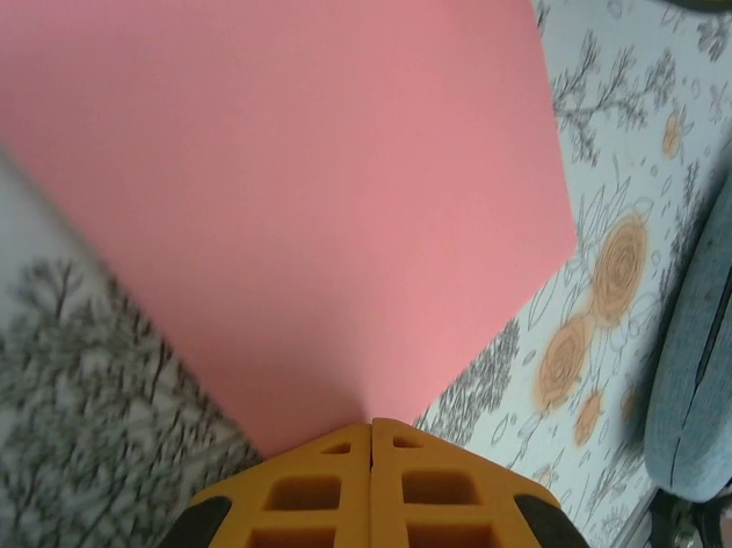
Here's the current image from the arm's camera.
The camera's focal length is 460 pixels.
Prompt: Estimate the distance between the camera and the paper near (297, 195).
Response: Around 7.4 cm.

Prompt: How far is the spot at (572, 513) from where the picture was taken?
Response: Around 17.9 cm.

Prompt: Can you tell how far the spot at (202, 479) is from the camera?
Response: Around 7.3 cm.

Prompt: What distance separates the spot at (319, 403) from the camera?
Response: Around 8.5 cm.

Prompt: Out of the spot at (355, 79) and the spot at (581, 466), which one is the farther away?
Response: The spot at (581, 466).

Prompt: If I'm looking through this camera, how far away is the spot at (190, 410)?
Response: Around 6.9 cm.

